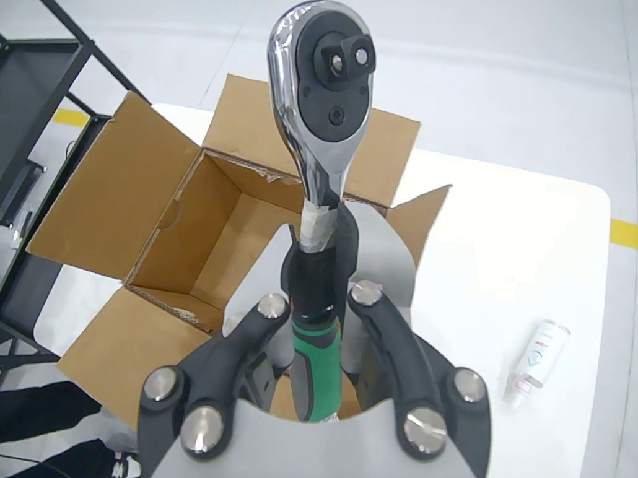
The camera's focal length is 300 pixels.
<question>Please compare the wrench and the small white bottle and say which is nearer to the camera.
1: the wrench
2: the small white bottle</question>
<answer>1</answer>
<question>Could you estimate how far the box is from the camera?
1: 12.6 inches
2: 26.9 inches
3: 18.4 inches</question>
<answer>3</answer>
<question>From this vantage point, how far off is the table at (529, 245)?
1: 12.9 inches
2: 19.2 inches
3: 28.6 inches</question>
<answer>2</answer>
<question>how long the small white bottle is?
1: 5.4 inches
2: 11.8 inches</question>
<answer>1</answer>
